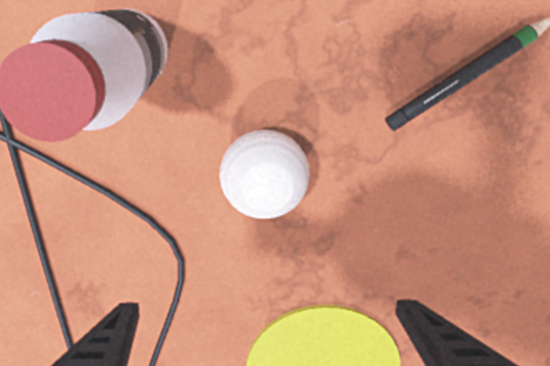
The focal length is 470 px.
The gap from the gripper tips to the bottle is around 92mm.
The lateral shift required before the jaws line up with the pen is 118mm right.
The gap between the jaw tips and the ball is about 93mm.
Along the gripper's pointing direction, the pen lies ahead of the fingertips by 127mm.
